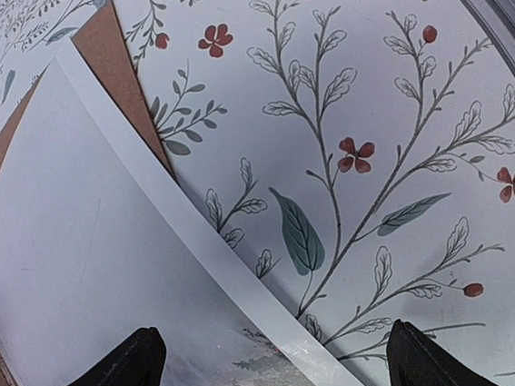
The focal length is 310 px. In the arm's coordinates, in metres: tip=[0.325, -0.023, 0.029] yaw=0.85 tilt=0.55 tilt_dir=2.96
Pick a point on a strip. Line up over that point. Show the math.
Strip: pixel (241, 284)
Spot straight below the gripper: (290, 319)
Error right in the picture: about -0.020 m
Error up in the picture: about 0.013 m
Picture right, in the arm's axes = (cos(yaw), sin(yaw)) = (cos(0.85), sin(0.85)) = (0.660, 0.751)
Picture up, in the arm's axes = (-sin(yaw), cos(yaw)) = (-0.751, 0.660)
Move = error right * picture right + error up * picture up = -0.020 * (0.660, 0.751) + 0.013 * (-0.751, 0.660) = (-0.023, -0.006) m
Goal = tip + move = (0.325, -0.023) + (-0.023, -0.006) = (0.302, -0.029) m
Length of the move = sqrt((-0.023)^2 + (-0.006)^2) = 0.024 m
Lined up to begin with (within 0.02 m)? 0.024 >= 0.02, so no
